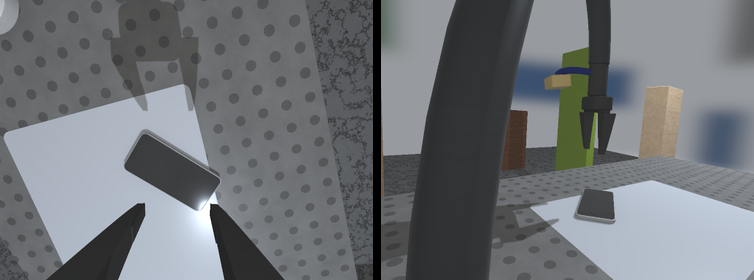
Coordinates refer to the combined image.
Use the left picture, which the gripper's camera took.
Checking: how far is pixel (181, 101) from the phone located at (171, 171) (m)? Roughly 0.119m.
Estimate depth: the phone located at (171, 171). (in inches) Looks like 10.0in.
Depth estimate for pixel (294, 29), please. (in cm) It's 22.1cm away.
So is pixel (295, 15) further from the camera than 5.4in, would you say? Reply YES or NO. YES
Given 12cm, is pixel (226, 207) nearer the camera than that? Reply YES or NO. NO
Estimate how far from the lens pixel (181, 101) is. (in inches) Looks like 9.5in.
